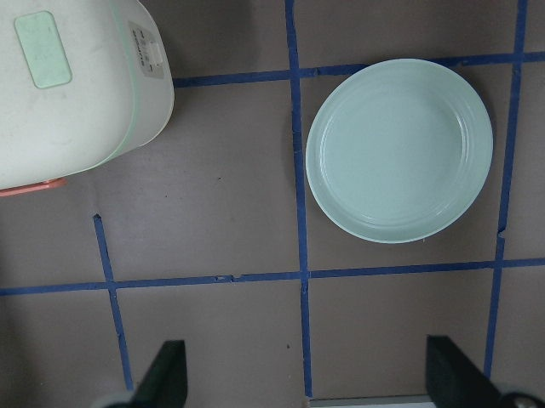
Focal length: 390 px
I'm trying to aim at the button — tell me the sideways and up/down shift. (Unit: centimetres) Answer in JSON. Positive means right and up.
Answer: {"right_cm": -15.7, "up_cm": 15.5}
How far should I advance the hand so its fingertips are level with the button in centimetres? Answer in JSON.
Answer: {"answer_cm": 9.9}
